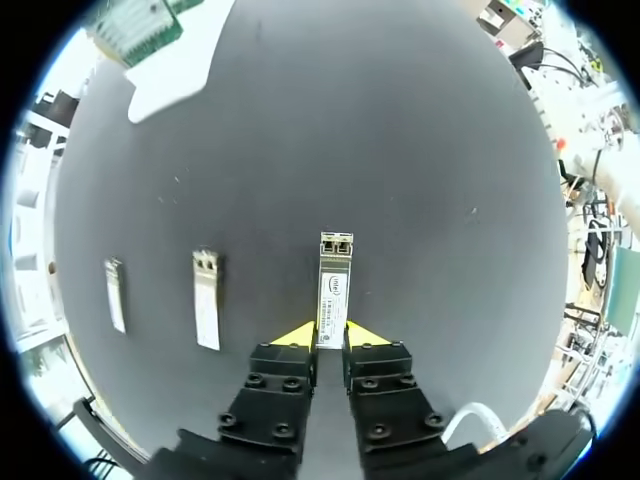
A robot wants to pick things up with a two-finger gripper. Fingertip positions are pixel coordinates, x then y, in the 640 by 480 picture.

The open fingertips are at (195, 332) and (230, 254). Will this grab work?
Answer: No

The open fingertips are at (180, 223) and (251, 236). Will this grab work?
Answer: No

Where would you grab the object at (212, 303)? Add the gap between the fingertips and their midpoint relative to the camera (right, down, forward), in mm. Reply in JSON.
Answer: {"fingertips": [[185, 290], [235, 305]], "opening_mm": 34, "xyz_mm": [-68, 30, 103]}

